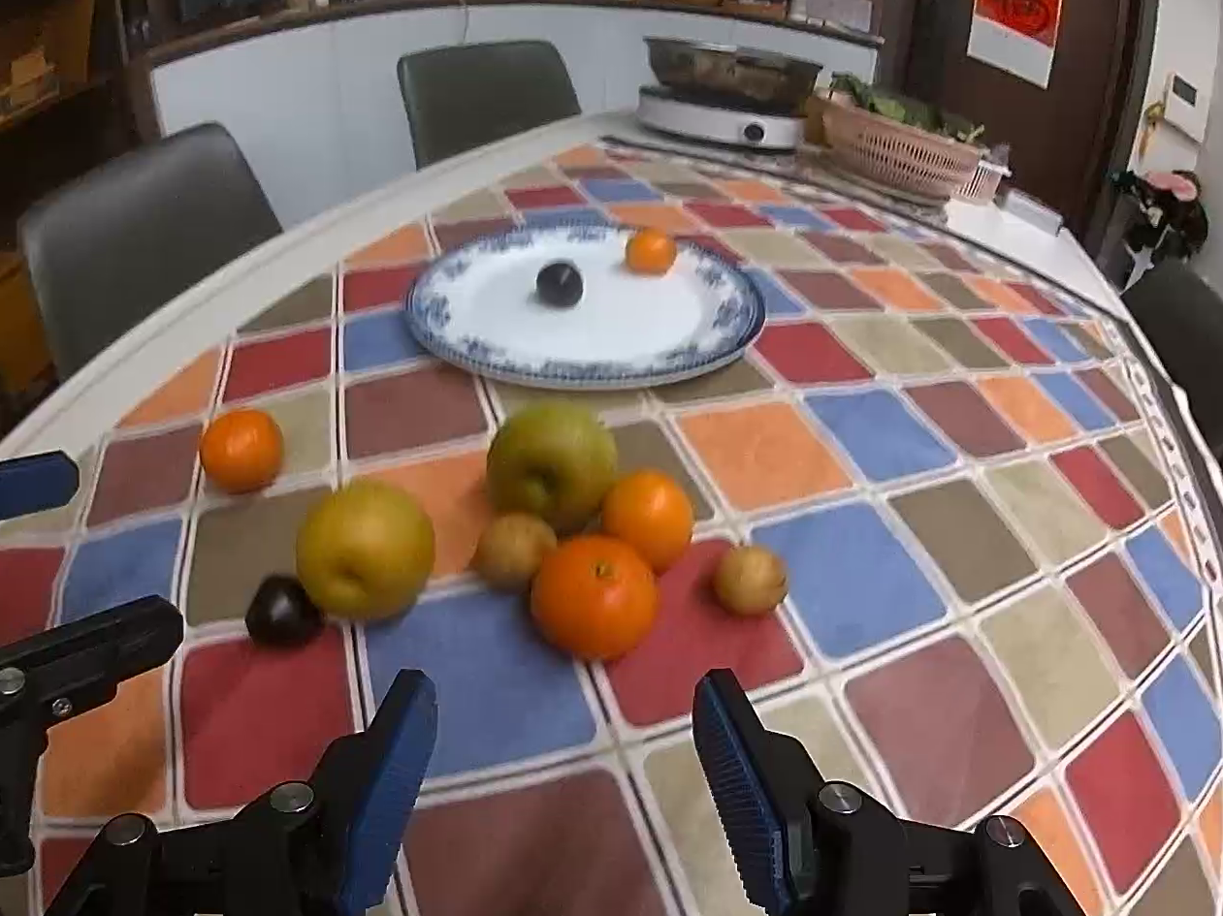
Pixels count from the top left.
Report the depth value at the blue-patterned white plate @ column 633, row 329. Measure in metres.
About 0.33 m.
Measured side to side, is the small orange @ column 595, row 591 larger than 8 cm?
No.
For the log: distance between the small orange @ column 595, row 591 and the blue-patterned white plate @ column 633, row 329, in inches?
About 8 in.
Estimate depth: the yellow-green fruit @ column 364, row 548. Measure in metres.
About 0.18 m.
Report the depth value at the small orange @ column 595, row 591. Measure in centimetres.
About 18 cm.
